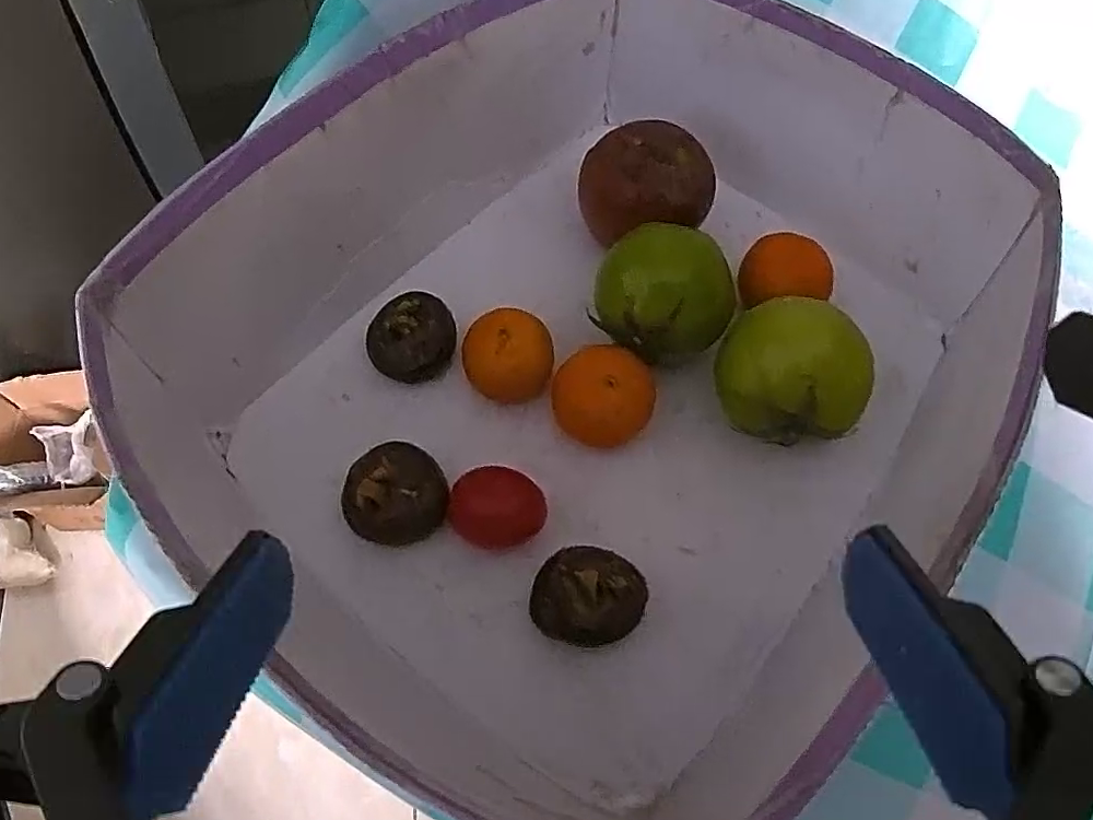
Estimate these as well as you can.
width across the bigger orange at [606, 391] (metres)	0.041
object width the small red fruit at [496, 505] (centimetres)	3.6
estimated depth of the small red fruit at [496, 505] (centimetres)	24.2
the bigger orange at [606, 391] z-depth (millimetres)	259
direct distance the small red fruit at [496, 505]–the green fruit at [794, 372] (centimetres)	12.0
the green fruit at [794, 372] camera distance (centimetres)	24.1
